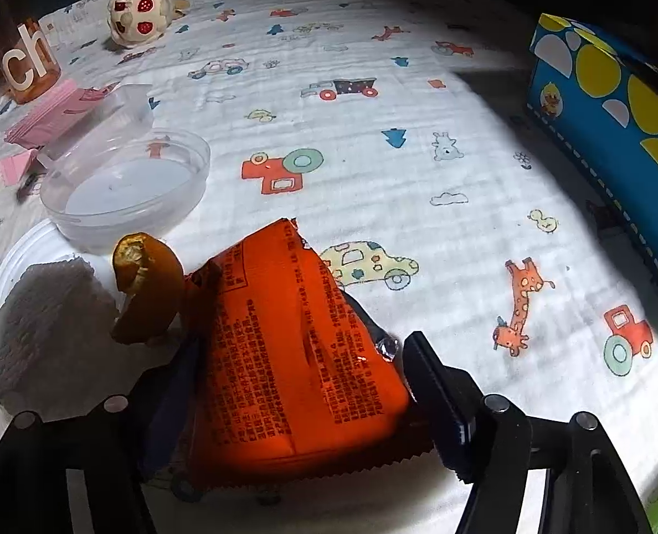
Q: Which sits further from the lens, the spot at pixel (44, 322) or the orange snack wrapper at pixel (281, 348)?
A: The spot at pixel (44, 322)
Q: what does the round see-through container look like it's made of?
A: clear plastic
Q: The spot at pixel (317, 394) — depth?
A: ~3.6 in
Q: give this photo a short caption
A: gripper reaching for an orange packet
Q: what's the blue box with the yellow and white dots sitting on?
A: a white cloth printed with cars and animals
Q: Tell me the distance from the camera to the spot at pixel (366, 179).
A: ~6.8 in
